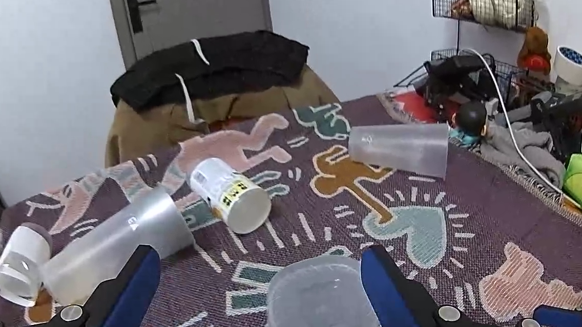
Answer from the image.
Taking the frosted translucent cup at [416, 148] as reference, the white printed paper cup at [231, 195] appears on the left side in the photo.
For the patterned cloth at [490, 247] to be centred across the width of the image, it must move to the left.
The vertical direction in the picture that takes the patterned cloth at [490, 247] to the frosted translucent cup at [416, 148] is up.
